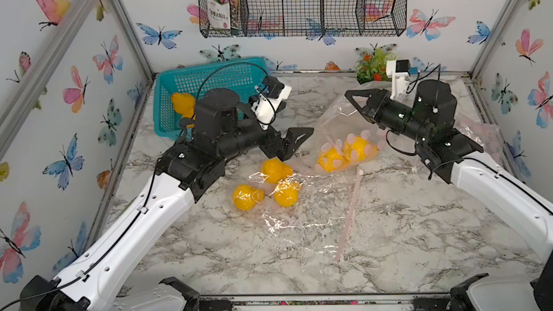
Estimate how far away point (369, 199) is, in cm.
93.6
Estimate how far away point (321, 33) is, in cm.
115.7
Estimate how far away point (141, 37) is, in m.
1.139
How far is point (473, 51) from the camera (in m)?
1.184
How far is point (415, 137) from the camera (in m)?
0.658
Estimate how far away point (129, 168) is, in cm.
99.7
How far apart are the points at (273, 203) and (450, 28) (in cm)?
79.3
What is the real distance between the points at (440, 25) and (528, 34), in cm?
24.6
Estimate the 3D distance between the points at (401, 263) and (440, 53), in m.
0.712
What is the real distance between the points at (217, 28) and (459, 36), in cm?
79.7
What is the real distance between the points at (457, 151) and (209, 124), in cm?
41.6
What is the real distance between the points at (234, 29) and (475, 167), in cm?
67.3
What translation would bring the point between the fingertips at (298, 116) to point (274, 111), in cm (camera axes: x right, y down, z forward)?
-5.0, -1.0, 1.5
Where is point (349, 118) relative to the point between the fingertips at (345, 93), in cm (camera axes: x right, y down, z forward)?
1.2, 5.6, 1.9
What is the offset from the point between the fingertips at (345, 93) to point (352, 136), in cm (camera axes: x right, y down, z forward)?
2.7, 10.0, 5.8
